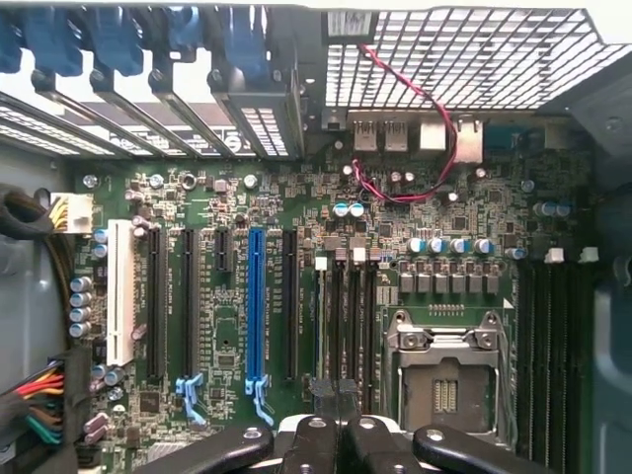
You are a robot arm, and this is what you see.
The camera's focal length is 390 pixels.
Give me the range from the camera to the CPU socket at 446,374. 23.6 centimeters
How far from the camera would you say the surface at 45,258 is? 22.9 centimeters
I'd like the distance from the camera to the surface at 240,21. 11.3 centimeters
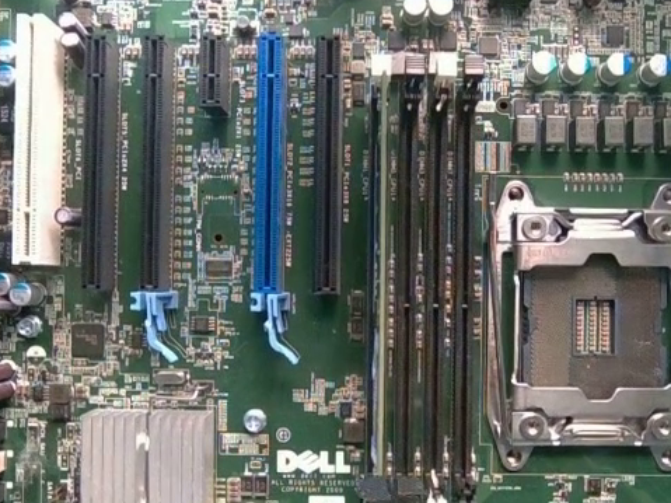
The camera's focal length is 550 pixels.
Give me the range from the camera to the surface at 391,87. 20.1 centimeters
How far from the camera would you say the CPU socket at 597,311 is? 19.2 centimeters
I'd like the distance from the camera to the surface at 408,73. 18.4 centimeters
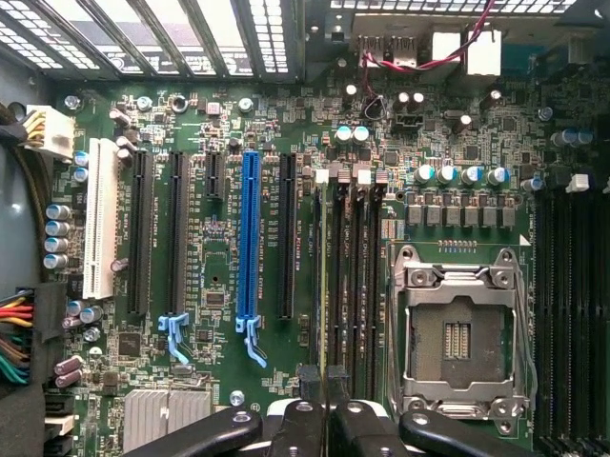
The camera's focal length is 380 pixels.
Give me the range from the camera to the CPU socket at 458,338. 20.8 centimeters
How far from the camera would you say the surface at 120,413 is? 20.9 centimeters
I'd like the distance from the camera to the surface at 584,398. 20.4 centimeters
